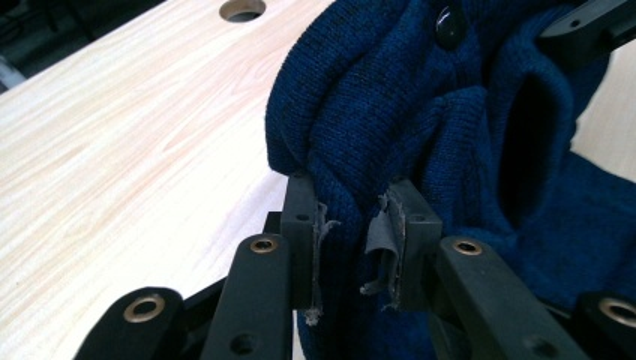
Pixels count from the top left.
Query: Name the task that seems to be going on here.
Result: handling or folding a garment
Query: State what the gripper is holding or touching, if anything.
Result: dark blue knit fabric
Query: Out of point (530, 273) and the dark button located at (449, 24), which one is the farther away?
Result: point (530, 273)
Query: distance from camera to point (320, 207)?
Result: 9.4cm
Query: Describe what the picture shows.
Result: A black gripper with worn grey padding on its jaws is at a dark blue knit garment with a dark button, lying bunched up on a light wood-grain table, with part of another black device at the upper right.
